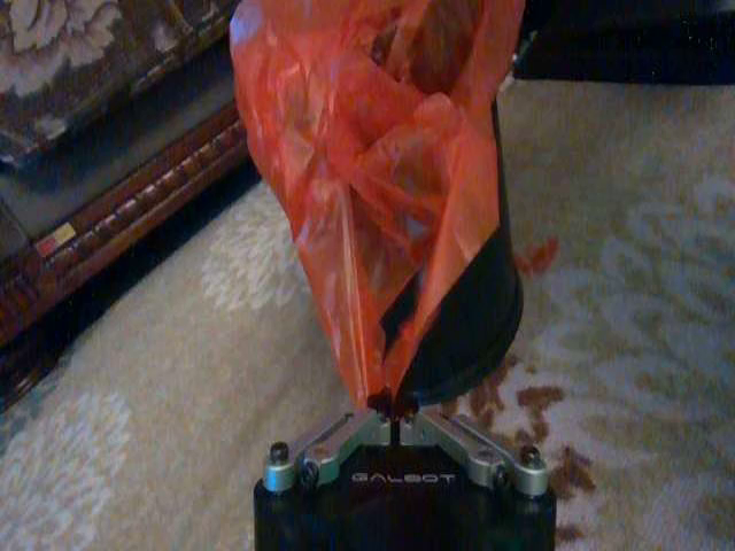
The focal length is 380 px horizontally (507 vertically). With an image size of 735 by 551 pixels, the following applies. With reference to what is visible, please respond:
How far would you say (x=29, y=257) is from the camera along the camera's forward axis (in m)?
0.626

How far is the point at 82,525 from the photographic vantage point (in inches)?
17.35

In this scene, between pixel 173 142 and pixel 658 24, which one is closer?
pixel 658 24

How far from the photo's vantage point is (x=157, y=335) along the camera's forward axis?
2.115ft

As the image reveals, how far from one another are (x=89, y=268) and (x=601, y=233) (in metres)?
0.823

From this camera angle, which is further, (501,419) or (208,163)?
(208,163)

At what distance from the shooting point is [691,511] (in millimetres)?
261

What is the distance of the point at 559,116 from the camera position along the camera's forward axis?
0.629m

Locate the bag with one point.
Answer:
(379, 172)

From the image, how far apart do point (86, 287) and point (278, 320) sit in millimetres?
551

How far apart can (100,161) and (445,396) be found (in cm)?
67.6

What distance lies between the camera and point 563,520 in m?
0.283

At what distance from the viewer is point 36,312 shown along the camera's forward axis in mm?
645

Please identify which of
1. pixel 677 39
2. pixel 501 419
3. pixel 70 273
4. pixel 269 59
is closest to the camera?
pixel 269 59

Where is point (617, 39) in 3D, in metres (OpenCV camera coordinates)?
(0.400, -0.296, 0.612)

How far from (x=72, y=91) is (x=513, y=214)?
660 mm

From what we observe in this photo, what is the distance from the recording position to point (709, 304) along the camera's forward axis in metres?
0.344

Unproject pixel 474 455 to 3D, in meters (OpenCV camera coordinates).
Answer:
(0.036, 0.046, 0.131)
